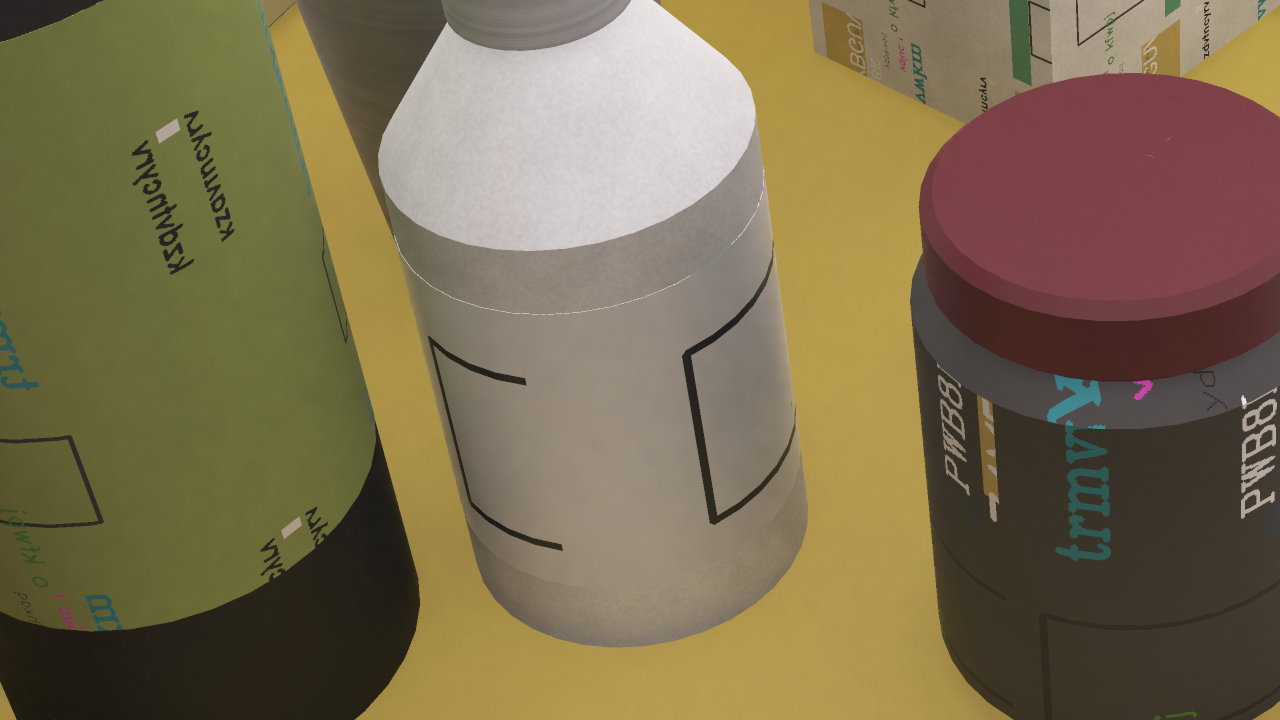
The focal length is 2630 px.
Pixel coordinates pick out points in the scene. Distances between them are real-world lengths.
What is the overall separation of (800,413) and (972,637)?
0.086 meters

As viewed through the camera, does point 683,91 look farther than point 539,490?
No

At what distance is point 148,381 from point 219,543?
0.116ft

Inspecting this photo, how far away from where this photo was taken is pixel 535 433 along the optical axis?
427 millimetres

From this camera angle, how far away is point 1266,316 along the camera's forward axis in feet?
1.213

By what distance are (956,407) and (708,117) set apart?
0.061 metres

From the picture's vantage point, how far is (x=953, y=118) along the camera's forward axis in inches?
22.14

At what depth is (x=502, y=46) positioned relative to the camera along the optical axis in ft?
1.301

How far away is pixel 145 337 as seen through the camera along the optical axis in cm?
38.7

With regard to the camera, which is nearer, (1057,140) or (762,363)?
(1057,140)

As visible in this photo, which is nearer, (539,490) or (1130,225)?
(1130,225)

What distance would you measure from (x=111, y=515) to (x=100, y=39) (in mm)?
83

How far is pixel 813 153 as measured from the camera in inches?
22.04

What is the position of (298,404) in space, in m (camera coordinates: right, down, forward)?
(-0.054, 0.007, 0.415)

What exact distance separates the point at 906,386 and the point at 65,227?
0.186 m

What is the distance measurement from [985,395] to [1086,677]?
55 mm

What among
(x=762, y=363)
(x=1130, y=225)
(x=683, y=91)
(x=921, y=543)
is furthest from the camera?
(x=921, y=543)

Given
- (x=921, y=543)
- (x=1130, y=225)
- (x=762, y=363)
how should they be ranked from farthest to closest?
(x=921, y=543) > (x=762, y=363) > (x=1130, y=225)

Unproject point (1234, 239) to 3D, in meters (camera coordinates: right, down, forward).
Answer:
(0.084, -0.017, 0.370)

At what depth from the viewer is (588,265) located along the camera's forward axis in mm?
403

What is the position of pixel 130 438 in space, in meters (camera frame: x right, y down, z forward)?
(-0.077, 0.012, 0.396)

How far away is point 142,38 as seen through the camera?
0.363 metres

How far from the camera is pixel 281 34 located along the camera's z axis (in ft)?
2.050
